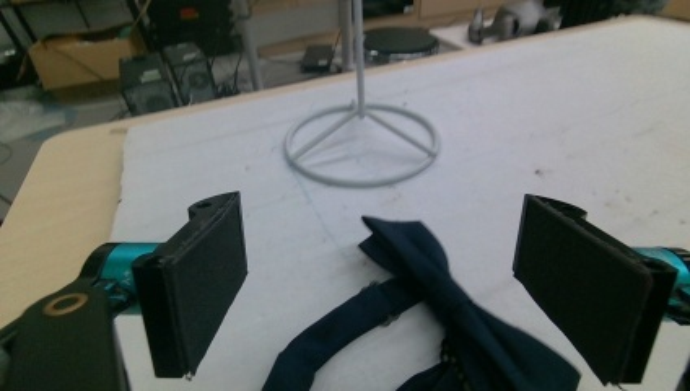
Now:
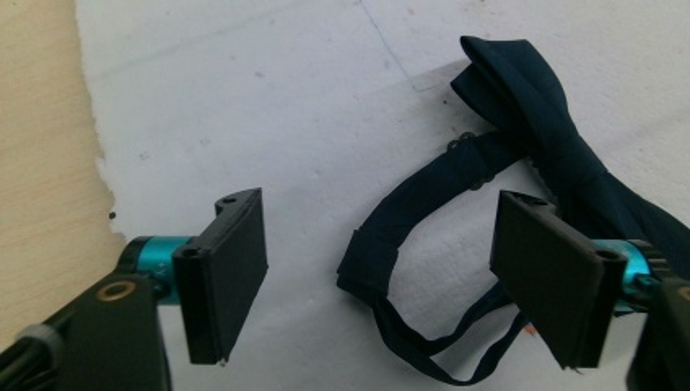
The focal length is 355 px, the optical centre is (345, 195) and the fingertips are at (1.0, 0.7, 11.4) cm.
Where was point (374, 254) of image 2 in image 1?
[294, 377]
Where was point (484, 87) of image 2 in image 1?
[381, 247]
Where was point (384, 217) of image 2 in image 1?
[305, 345]
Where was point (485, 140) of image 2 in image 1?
[388, 286]
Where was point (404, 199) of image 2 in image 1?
[323, 331]
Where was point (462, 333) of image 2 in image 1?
out of view
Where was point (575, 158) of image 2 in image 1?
[446, 292]
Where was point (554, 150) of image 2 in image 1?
[432, 287]
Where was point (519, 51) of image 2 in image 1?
[413, 227]
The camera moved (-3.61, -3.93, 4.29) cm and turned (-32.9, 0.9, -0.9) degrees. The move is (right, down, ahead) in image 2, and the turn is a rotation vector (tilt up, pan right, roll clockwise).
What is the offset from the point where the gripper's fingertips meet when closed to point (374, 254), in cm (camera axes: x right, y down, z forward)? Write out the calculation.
Match in image 1: (294, 377)
Lens distortion: small
Corrected for the turn = (294, 377) rotated by (32.9, -0.9, 0.9) degrees = (293, 159)
Disparity in y = 159 − 254 = -95 px
Pixels from centre = 159 − 195 = -36 px
Depth = (focal length × move down − pixels from centre × move ahead) ÷ disparity = (355 × (-3.93) − (-36) × 4.29) ÷ (-95) = (-1395.15 − (-154.44)) ÷ (-95) = -1240.71 ÷ (-95) = 13.1 cm
Right of the camera = (x − centre x) × depth ÷ focal length = (374 − 345) × 13.1 ÷ 355 = 1.1 cm
Down from the camera = (y − centre y) × depth ÷ focal length = (254 − 195) × 13.1 ÷ 355 = 2.2 cm
From the fingertips = (right, down, depth) − fingertips = (1.1, 2.2, 13.1) − (1.0, 0.7, 11.4) = (0.1, 1.5, 1.7) cm
Between the fingers? no
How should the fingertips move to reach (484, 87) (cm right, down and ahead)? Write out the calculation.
Match in image 1: (381, 247)
Lens distortion: small
Corrected for the turn = (381, 247) rotated by (32.9, -0.9, 0.9) degrees = (379, 33)
Disparity in x = 379 − 484 = -105 px
Pixels from centre = 379 − 345 = 34 px
Depth = (focal length × move right − pixels from centre × move ahead) ÷ disparity = (355 × (-3.61) − 34 × 4.29) ÷ (-105) = (-1281.55 − 145.86) ÷ (-105) = -1427.41 ÷ (-105) = 13.6 cm
Right of the camera = (x − centre x) × depth ÷ focal length = (484 − 345) × 13.6 ÷ 355 = 5.3 cm
Down from the camera = (y − centre y) × depth ÷ focal length = (87 − 195) × 13.6 ÷ 355 = -4.1 cm
From the fingertips = (right, down, depth) − fingertips = (5.3, -4.1, 13.6) − (1.0, 0.7, 11.4) = (4.3, -4.8, 2.2) cm
Between the fingers? no
